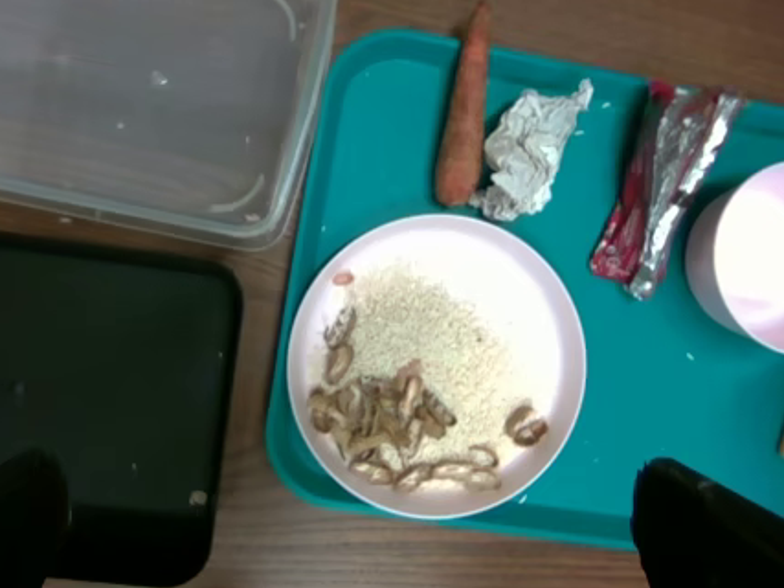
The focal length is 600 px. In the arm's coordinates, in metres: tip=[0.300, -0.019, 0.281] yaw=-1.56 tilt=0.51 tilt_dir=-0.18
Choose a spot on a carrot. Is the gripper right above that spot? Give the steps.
Carrot: at (458, 164)
Going straight down, the gripper lands at: (301, 345)
Offset right in the picture ≈ 0.092 m
Offset up in the picture ≈ 0.111 m
Picture right, in the arm's axes = (cos(yaw), sin(yaw)) = (cos(-1.56), sin(-1.56)) = (0.011, -1.000)
Picture up, in the arm's axes = (-sin(yaw), cos(yaw)) = (1.000, 0.011)
Move = offset right × picture right + offset up × picture up = 0.092 × (0.011, -1.000) + 0.111 × (1.000, 0.011) = (0.112, -0.091) m
New position = tip + move = (0.300, -0.019) + (0.112, -0.091) = (0.412, -0.110) m
Length of the move = √(0.112² + (-0.091)²) = 0.144 m
Lined up (within 0.02 m)? 0.144 ≥ 0.02, so no
